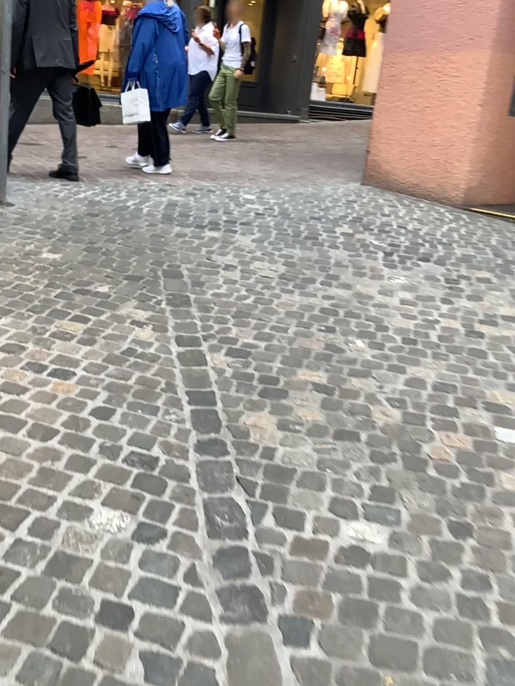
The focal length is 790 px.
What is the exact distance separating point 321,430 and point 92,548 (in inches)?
39.1

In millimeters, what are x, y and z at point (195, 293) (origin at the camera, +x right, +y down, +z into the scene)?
(-300, -242, 3840)

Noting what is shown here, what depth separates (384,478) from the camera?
8.20ft

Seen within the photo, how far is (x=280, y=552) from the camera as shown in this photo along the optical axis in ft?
7.00

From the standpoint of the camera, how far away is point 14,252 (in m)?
4.03

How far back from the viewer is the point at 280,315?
3673 millimetres

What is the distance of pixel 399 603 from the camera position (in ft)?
6.54

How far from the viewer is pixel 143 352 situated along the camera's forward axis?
3.15m

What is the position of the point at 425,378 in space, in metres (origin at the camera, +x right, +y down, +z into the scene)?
(0.66, 0.14, 3.19)

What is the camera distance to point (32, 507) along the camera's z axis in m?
2.11

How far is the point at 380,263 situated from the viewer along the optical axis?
4.48 meters

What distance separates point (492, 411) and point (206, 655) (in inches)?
63.0

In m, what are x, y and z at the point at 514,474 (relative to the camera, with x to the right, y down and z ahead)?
(0.81, 0.41, 2.59)

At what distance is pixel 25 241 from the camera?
423 cm

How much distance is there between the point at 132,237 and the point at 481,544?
9.58 feet

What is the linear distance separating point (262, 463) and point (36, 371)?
3.00ft

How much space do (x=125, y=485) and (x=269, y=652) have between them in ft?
2.26
